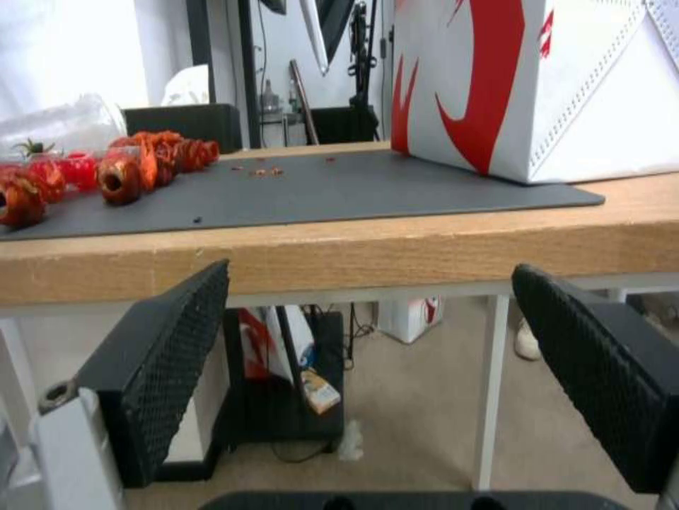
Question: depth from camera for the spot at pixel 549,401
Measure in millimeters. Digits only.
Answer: 1248

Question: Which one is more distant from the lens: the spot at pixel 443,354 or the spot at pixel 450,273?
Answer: spot at pixel 443,354

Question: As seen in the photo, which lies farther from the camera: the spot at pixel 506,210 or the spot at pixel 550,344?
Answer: spot at pixel 506,210

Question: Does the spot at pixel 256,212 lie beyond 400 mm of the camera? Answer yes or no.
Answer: No

